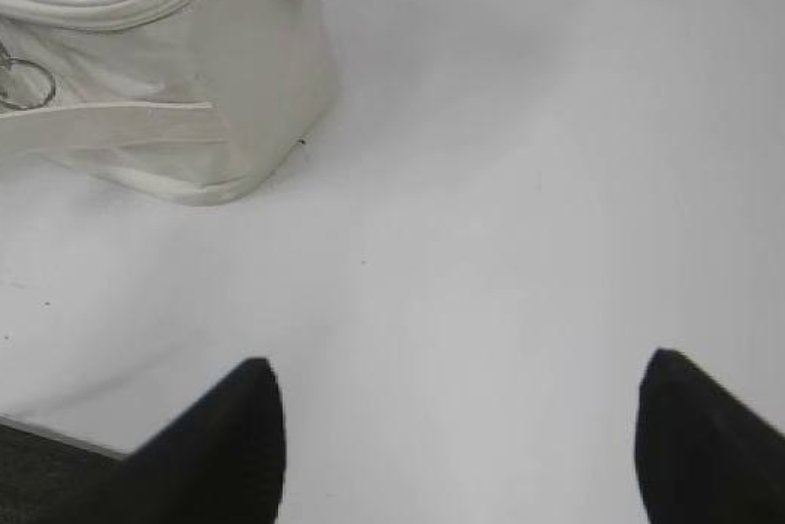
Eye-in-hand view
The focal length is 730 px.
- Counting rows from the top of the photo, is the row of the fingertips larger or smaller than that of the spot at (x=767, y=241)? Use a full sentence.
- The row number is larger for the fingertips.
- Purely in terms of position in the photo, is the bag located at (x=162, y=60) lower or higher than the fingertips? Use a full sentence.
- In the photo, the bag located at (x=162, y=60) appears higher than the fingertips.
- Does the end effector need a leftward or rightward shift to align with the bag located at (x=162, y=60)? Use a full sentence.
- To line up with the bag located at (x=162, y=60), the gripper must shift left.
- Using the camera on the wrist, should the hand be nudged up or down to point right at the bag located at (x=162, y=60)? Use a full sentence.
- Pointing the TCP at the bag located at (x=162, y=60) means moving it in the image up.
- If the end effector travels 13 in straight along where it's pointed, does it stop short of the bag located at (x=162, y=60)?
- Nope.
